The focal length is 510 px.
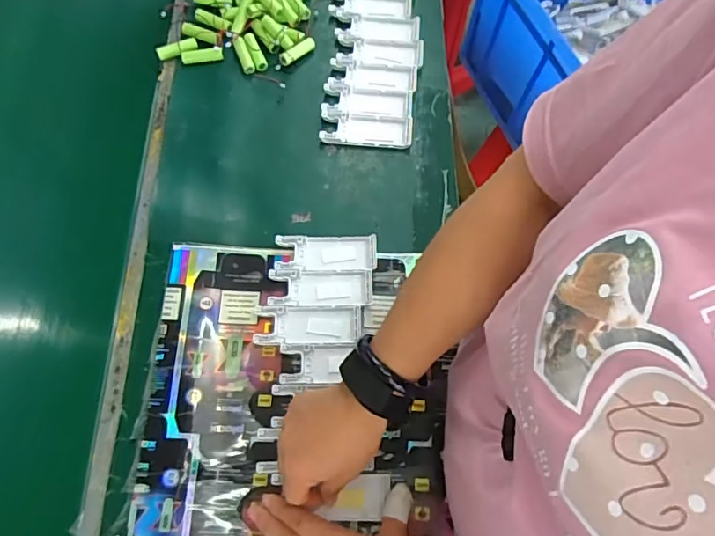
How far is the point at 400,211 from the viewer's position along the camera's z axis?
1.867 feet

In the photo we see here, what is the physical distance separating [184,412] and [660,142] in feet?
1.421

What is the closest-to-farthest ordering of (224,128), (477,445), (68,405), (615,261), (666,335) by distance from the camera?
(666,335), (615,261), (477,445), (224,128), (68,405)

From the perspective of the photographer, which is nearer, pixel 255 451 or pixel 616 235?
pixel 616 235

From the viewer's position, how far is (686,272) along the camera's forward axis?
0.595 feet

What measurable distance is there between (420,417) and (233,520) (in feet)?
0.632

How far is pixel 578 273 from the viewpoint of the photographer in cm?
21.6

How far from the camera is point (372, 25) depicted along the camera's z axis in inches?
26.61

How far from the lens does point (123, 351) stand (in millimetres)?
497

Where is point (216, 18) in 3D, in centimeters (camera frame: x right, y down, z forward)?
(-18.0, -31.8, 65.1)

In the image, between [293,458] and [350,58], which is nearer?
[293,458]

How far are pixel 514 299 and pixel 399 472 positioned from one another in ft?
0.825

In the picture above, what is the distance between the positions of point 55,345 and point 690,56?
1720 millimetres

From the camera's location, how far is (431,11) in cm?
69.4

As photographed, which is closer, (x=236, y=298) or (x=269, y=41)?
(x=236, y=298)

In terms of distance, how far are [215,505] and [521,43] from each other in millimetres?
796

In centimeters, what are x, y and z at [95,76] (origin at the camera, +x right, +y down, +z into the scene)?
(-63.0, -46.1, 122.1)

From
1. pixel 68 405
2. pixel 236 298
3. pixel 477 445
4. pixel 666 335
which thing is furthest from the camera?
pixel 68 405

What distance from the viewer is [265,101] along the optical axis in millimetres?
625

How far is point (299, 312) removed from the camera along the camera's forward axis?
0.517 m

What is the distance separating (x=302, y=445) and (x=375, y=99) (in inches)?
16.84

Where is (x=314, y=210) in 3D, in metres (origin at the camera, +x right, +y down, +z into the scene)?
(-0.048, -0.064, 0.570)

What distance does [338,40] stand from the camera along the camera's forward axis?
0.662 meters
